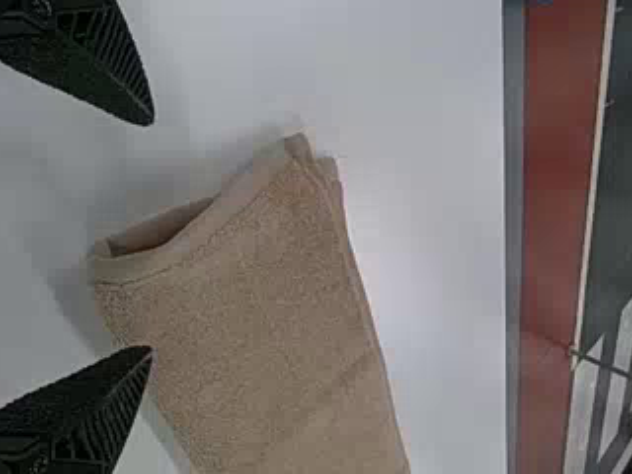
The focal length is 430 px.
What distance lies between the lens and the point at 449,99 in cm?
35.7

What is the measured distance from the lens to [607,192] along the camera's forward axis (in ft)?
9.348

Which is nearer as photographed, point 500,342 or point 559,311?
point 500,342

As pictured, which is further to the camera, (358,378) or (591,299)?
(591,299)

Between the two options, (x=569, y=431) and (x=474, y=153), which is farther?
(x=569, y=431)

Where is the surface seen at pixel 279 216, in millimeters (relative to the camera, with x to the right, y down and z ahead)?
(-24, -14, 280)

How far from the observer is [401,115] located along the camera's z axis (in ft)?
1.074

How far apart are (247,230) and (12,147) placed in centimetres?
12.6

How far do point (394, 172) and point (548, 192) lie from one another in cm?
233.5

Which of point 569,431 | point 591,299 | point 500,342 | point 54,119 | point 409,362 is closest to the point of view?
point 54,119

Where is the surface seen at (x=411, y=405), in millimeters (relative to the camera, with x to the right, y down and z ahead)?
(101, 178, 447)

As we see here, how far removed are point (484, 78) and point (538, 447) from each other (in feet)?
12.412

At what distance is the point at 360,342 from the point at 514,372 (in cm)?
269.9

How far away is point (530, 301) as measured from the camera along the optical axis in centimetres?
252.8

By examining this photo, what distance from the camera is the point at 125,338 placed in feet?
0.793

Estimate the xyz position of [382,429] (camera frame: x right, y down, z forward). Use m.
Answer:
(0.065, 0.189, 0.418)

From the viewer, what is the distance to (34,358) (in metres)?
0.217

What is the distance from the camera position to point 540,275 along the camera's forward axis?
252.5cm

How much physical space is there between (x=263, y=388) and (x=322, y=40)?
24.1 centimetres

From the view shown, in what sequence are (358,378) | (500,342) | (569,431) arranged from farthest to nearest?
(569,431), (500,342), (358,378)

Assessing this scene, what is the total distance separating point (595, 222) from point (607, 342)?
1.528m

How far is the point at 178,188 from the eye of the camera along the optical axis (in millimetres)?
237

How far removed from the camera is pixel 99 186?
0.697 feet
